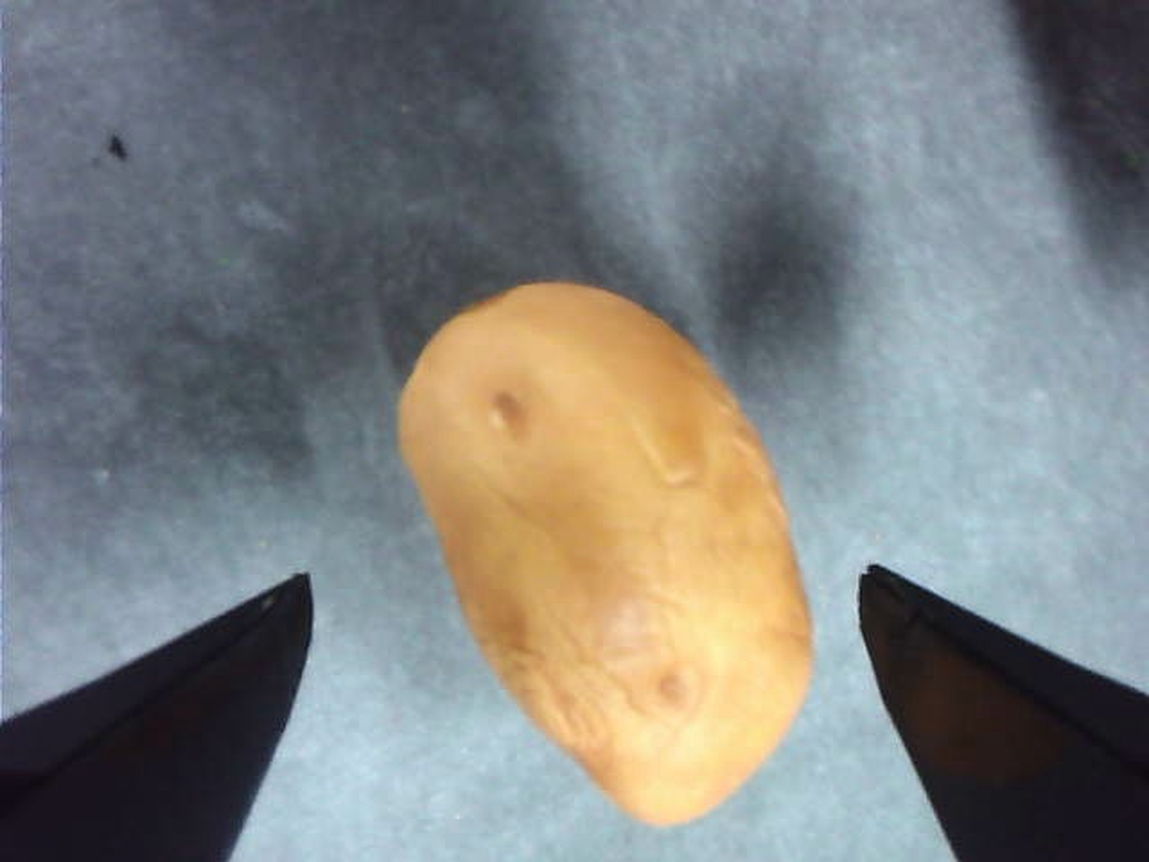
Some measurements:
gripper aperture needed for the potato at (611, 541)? 5.4 cm
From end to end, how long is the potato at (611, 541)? 8.7 cm
